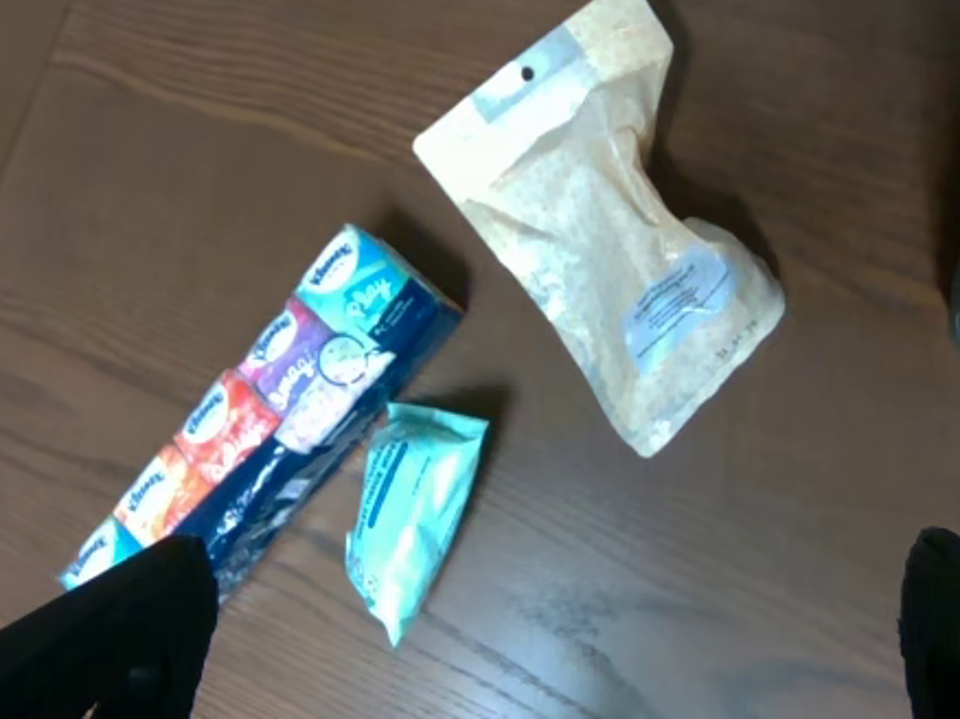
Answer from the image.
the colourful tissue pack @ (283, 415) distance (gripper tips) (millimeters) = 310
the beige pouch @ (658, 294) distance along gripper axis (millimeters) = 257
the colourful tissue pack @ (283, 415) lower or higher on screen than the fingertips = higher
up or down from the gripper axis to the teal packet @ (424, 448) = down
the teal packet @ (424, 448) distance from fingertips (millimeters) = 282
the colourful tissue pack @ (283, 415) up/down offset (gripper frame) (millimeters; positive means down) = 139
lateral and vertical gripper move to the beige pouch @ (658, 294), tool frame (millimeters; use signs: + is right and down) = [77, 71]
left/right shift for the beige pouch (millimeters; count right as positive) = 77
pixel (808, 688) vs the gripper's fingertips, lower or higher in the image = lower
